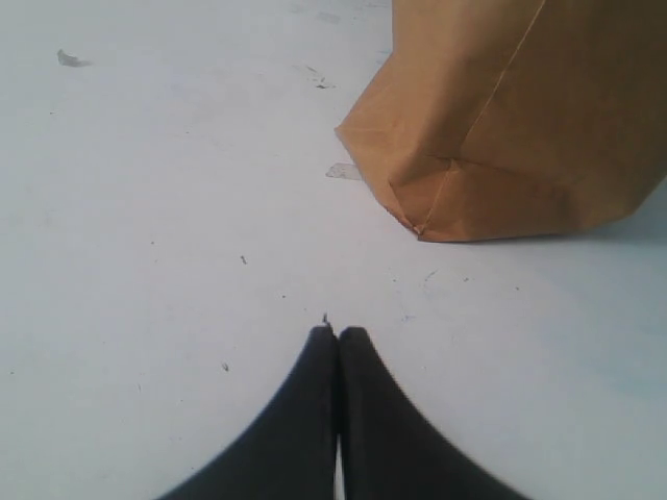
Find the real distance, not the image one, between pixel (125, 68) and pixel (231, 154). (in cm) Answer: 15.4 cm
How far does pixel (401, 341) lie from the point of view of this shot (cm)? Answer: 29.0 cm
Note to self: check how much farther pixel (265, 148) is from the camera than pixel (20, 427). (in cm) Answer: 18.9 cm
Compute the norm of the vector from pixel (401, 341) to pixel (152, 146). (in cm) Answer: 23.1 cm
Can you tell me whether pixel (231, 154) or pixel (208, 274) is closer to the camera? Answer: pixel (208, 274)
